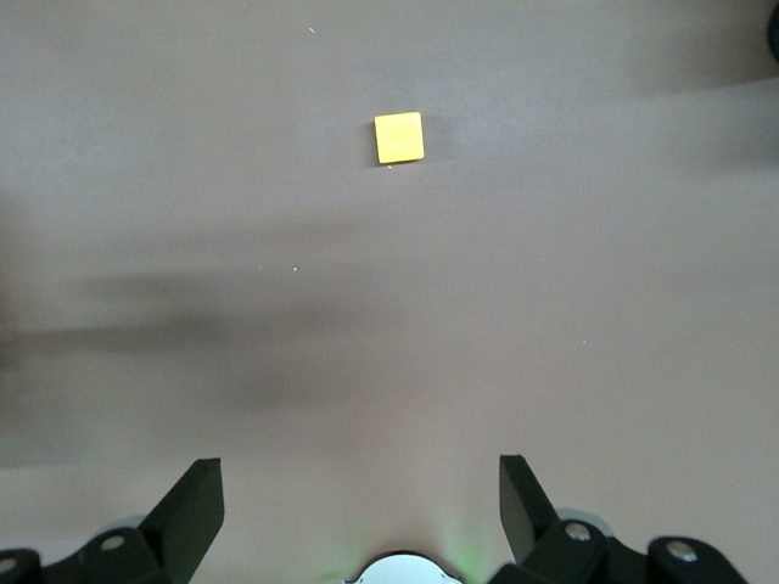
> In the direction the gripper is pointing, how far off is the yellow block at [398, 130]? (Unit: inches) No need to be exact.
15
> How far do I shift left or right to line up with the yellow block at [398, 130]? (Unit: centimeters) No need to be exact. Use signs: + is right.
2
